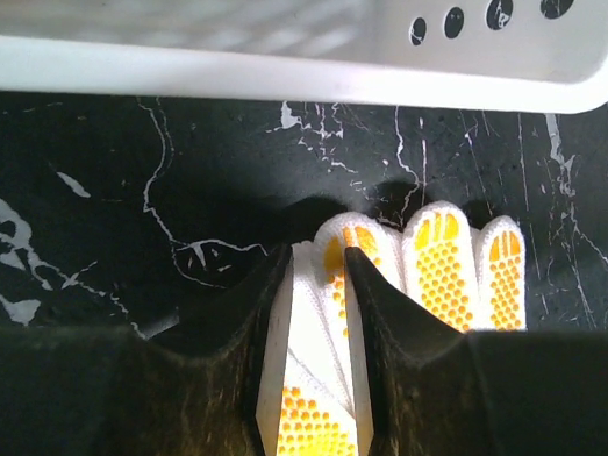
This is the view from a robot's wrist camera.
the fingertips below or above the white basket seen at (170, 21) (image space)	below
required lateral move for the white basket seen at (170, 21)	left
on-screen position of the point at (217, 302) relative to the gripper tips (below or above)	below
